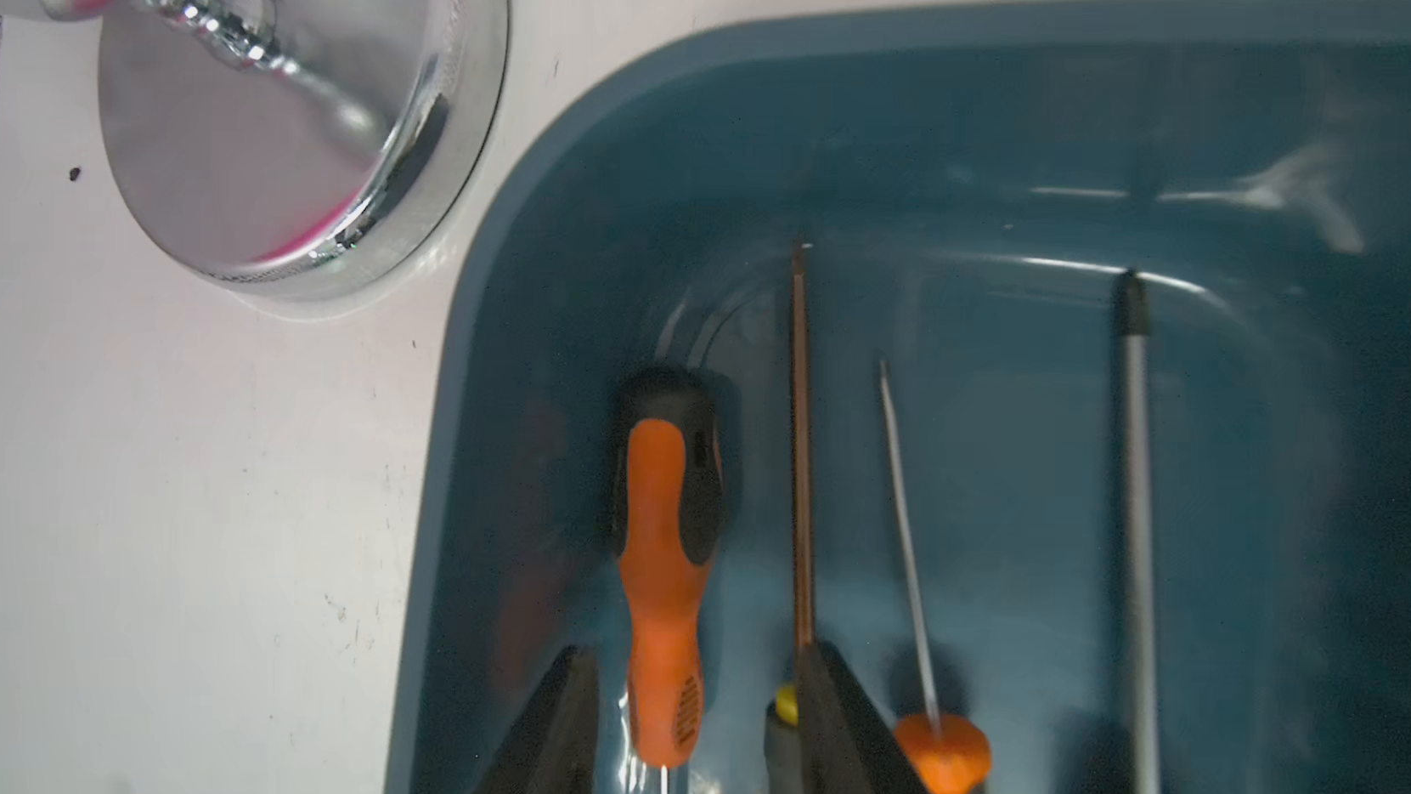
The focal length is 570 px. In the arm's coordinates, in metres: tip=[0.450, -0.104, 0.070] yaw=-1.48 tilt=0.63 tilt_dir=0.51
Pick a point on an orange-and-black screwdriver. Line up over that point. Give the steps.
Orange-and-black screwdriver: at (666, 538)
Going straight down, the gripper lands at: (704, 589)
Offset right in the picture ≈ -0.007 m
Offset up in the picture ≈ 0.011 m
Picture right, in the arm's axes = (cos(yaw), sin(yaw)) = (cos(-1.48), sin(-1.48)) = (0.091, -0.996)
Picture up, in the arm's axes = (-sin(yaw), cos(yaw)) = (0.996, 0.091)
Move = offset right · picture right + offset up · picture up = -0.007 · (0.091, -0.996) + 0.011 · (0.996, 0.091) = (0.010, 0.008) m
Goal = tip + move = (0.450, -0.104) + (0.010, 0.008) = (0.460, -0.096) m
Distance to move = √(0.010² + 0.008²) = 0.013 m
Lined up to begin with (within 0.02 m)? 0.013 < 0.02, so yes
